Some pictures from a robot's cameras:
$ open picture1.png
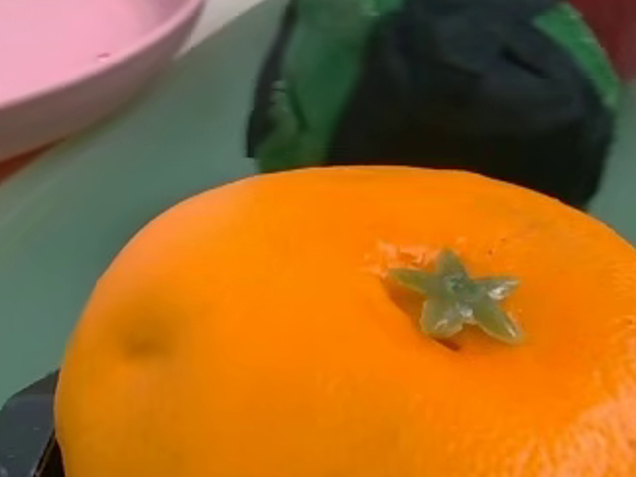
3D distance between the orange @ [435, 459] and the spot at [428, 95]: 7cm
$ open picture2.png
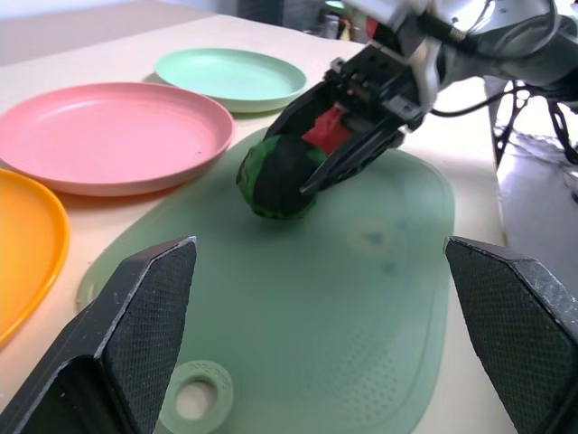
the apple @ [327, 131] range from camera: 29cm
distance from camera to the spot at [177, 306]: 9cm
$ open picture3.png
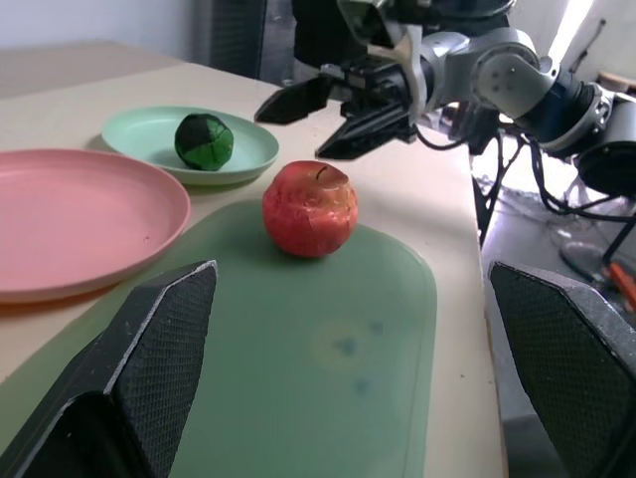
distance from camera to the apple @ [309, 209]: 29cm
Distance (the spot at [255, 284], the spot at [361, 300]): 8cm
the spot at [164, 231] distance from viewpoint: 30cm
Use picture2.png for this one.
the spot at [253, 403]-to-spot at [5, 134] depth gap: 12cm
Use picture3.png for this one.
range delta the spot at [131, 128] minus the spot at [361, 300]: 15cm
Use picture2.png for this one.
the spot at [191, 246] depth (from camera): 10cm
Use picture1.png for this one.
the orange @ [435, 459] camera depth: 6cm
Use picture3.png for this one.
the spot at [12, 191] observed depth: 31cm
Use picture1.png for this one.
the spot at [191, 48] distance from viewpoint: 23cm
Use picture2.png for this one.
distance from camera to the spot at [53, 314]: 18cm
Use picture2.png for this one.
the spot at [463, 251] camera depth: 9cm
